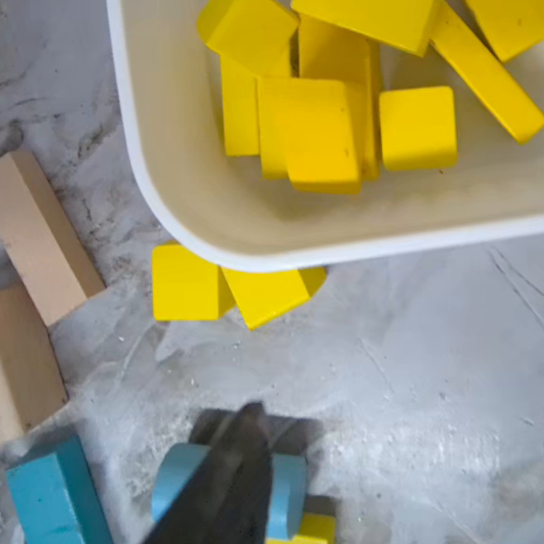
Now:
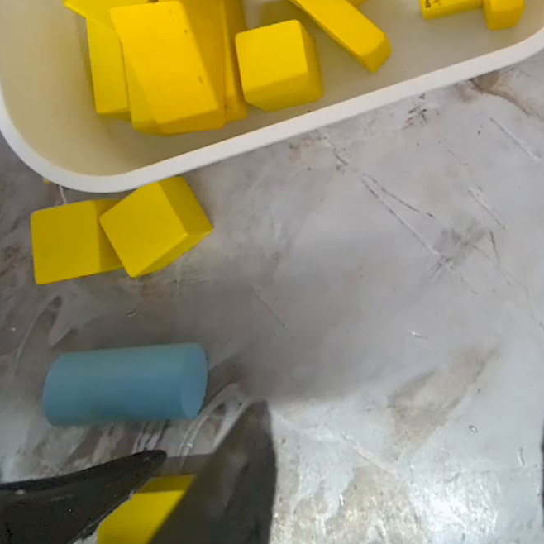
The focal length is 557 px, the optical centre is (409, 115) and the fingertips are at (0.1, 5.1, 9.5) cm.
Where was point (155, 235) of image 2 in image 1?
[276, 296]
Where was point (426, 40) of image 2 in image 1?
out of view
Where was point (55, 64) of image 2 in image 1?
[185, 98]
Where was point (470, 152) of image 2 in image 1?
out of view
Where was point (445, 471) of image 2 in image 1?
out of view
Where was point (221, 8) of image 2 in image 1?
[367, 61]
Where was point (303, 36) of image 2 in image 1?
[455, 107]
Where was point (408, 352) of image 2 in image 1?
[516, 437]
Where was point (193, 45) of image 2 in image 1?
[346, 122]
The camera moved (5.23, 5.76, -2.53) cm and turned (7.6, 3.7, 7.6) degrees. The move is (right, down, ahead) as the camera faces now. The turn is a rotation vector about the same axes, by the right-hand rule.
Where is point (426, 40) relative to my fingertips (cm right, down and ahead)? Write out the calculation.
In image 1: out of view, so can't triangulate
Depth ≈ 27.3 cm
Right of the camera ≈ 0.8 cm
Down from the camera ≈ -3.4 cm
Offset = (right, down, depth) − fingertips = (0.8, -3.4, 27.3) − (0.1, 5.1, 9.5) = (0.7, -8.5, 17.8) cm
Between the fingers? no
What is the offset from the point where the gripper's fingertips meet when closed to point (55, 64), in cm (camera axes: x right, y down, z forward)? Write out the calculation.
In image 1: (185, 98)
Lens distortion: small
Corrected for the turn = (185, 98) rotated by (-7.6, -3.7, -7.6) degrees = (145, 206)
Disparity in y = 206 − 64 = 142 px
Pixels from centre = 206 − 115 = 91 px
Depth = (focal length × move down − pixels from centre × move ahead) ÷ disparity = (557 × 5.76 − 91 × (-2.53)) ÷ 142 = (3208.32 − (-230.23)) ÷ 142 = 3438.55 ÷ 142 = 24.2 cm
Right of the camera = (x − centre x) × depth ÷ focal length = (55 − 409) × 24.2 ÷ 557 = -15.4 cm
Down from the camera = (y − centre y) × depth ÷ focal length = (64 − 115) × 24.2 ÷ 557 = -2.2 cm
Offset = (right, down, depth) − fingertips = (-15.4, -2.2, 24.2) − (0.1, 5.1, 9.5) = (-15.5, -7.3, 14.7) cm
Between the fingers? no
